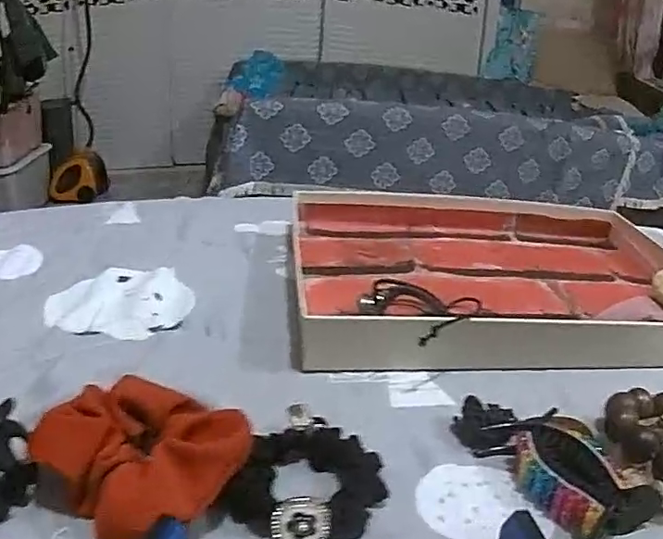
which nearer the red-lined tray at column 516, row 354 or the silver charm at column 302, row 524 = silver charm
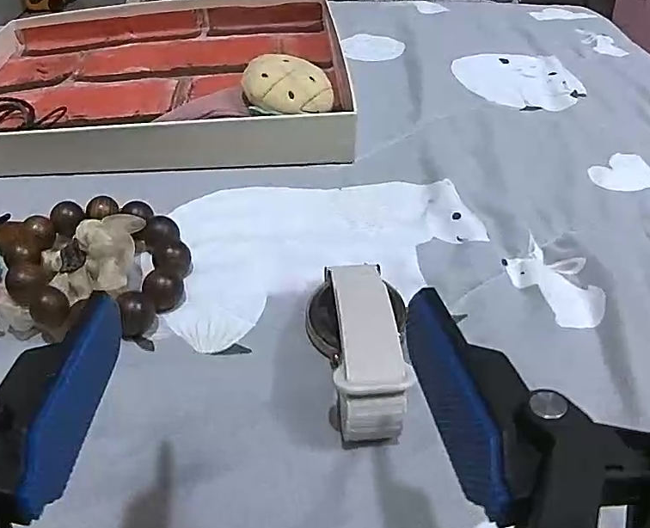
which nearer pixel column 616, row 54 or pixel column 222, row 521 = pixel column 222, row 521
